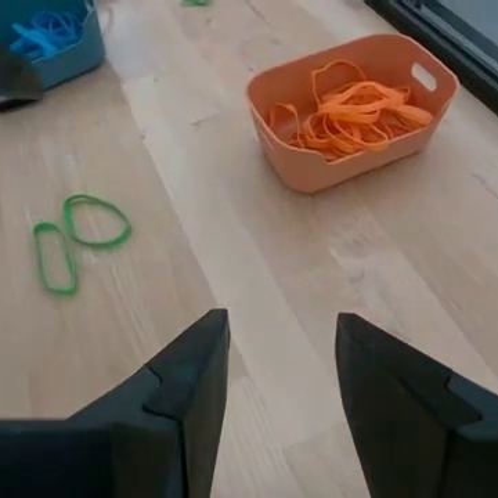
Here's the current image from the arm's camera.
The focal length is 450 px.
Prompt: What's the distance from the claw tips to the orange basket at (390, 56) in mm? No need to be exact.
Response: 356

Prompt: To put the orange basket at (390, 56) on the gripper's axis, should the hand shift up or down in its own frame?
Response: up

